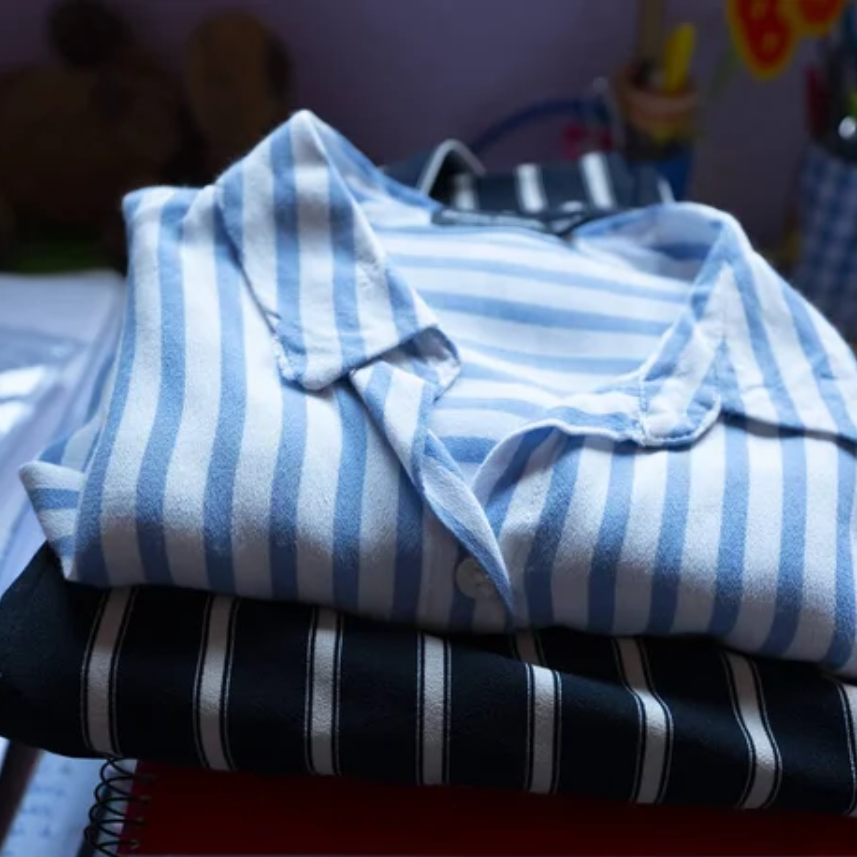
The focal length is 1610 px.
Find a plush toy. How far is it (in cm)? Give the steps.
Pixel: (236, 85)
Edges: (227, 165), (240, 12)
Apparent size = sqrt((240 - 227)^2 + (165 - 12)^2) = 154 px
Real size: about 8.7 cm
Depth = focal length * real size / apparent size = 1610 * 8.7 / 154 = 91.0 cm
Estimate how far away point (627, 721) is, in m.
0.652
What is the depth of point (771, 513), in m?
0.669
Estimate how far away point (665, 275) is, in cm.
76.7
